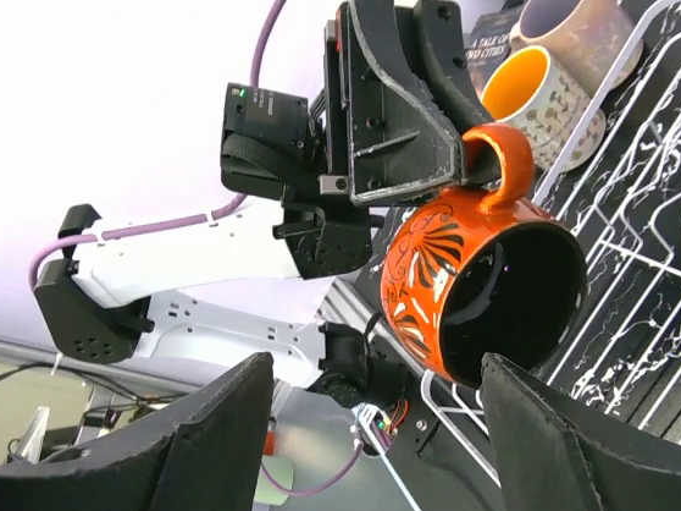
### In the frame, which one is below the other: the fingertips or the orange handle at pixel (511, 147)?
the fingertips

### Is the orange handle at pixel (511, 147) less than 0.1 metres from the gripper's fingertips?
yes

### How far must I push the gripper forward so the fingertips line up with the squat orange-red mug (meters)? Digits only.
0.074

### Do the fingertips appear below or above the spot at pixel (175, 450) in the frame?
above

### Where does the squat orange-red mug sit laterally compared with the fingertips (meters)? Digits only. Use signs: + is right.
0.052

